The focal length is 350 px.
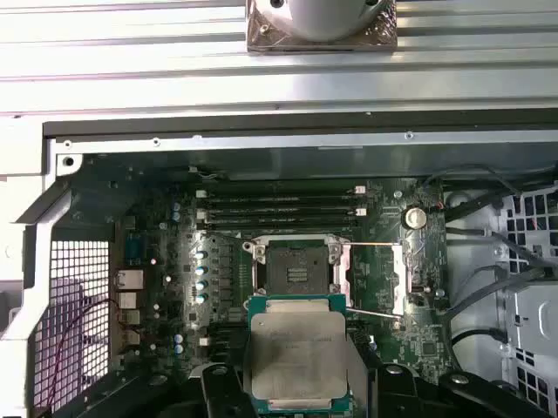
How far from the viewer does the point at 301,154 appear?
24.7 cm

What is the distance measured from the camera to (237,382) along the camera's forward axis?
3.91 inches

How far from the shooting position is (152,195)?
339 mm

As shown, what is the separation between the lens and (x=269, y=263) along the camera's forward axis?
1.075ft

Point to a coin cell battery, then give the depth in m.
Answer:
(416, 217), 0.326 m

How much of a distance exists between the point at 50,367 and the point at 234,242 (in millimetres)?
170

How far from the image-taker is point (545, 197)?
284 mm

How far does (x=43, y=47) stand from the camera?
372 mm

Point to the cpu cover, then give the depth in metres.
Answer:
(398, 279), 0.327 metres

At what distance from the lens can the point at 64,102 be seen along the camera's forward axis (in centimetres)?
36.6

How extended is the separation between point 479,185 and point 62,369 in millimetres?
390

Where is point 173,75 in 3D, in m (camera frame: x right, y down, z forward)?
(-0.111, -0.149, 0.372)

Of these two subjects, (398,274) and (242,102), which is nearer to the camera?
(398,274)

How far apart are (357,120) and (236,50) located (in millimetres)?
242

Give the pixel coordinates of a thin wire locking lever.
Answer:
[374, 313]

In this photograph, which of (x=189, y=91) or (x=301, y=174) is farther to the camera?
(x=189, y=91)

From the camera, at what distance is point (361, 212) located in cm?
31.5

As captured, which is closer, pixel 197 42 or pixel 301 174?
pixel 301 174

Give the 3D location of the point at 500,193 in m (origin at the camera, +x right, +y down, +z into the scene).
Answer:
(0.217, -0.019, 0.332)

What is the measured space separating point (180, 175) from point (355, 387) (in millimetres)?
239
